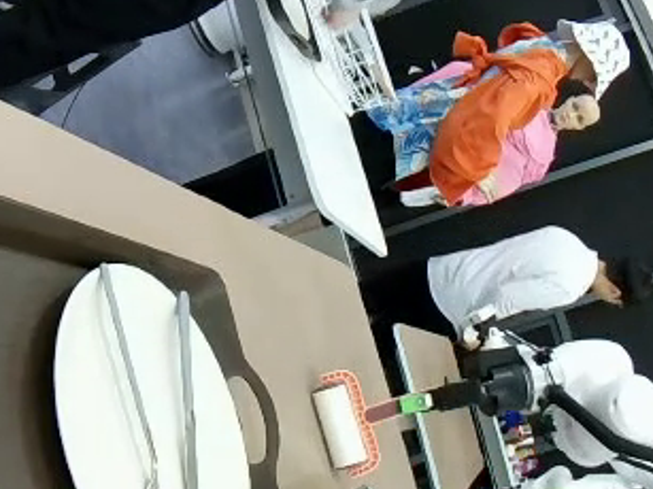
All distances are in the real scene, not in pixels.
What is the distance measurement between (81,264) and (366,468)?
586mm

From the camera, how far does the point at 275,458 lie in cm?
70.7

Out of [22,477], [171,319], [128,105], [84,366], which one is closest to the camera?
[22,477]

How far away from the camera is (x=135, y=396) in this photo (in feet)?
1.689

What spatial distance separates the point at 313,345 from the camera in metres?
1.028

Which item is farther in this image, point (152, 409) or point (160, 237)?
point (160, 237)

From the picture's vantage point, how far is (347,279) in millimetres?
1339

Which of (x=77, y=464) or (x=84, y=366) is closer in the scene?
(x=77, y=464)

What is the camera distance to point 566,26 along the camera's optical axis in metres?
2.246

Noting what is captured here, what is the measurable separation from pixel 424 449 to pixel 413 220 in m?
2.875

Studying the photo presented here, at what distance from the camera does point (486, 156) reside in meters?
2.142

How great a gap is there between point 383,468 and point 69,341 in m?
0.791

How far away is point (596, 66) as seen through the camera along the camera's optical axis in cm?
219.7

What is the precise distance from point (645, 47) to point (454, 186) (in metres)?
3.113

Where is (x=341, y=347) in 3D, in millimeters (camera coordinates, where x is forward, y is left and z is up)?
(1149, -23, -154)

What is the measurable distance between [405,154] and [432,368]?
0.736 meters

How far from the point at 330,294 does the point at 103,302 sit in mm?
698

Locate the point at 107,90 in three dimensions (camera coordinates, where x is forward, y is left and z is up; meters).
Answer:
(2.428, 0.711, 0.511)

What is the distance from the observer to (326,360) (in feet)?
3.481

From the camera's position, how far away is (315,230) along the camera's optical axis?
168.5cm

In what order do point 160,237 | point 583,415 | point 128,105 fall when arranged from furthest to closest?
point 128,105, point 583,415, point 160,237

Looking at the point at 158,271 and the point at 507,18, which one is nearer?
the point at 158,271

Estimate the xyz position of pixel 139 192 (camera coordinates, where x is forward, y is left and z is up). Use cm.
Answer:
(68.1, 16.8, 4.8)
